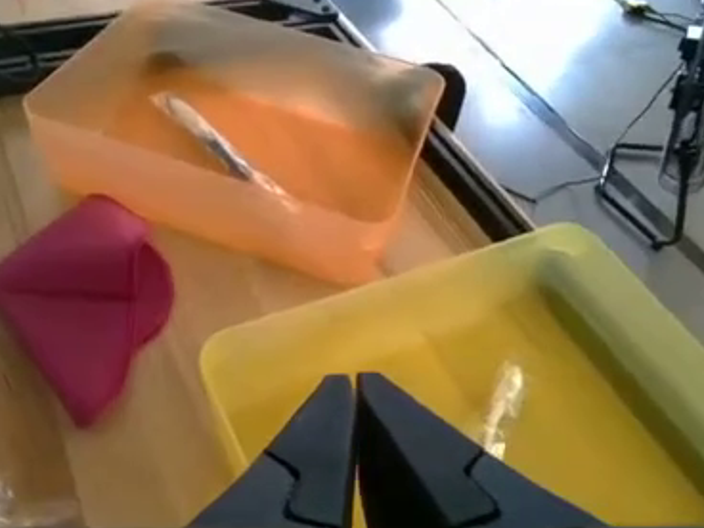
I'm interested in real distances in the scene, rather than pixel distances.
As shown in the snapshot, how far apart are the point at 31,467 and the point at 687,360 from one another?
1.172 feet

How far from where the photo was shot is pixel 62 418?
0.32 m

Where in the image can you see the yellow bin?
[540, 366]

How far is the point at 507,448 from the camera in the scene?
351mm

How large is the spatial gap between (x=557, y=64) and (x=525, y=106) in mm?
385

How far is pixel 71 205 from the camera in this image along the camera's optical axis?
0.42 m

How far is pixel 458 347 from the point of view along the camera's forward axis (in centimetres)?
39.2

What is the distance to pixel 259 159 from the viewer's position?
18.97 inches

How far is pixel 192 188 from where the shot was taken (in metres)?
0.38

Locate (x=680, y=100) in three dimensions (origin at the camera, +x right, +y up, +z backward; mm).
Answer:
(897, 448, -1786)

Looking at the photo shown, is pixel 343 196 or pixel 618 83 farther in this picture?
pixel 618 83

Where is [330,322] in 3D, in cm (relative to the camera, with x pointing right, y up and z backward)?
(-1.2, -3.1, -33.0)

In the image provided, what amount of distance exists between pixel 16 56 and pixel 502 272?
42.6 cm

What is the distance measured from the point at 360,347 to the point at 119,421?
0.462 feet

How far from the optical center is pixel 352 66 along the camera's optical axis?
0.51m

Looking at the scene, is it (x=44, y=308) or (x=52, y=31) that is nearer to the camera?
(x=44, y=308)

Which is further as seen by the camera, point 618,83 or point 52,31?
point 618,83

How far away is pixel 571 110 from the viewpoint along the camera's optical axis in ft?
7.54
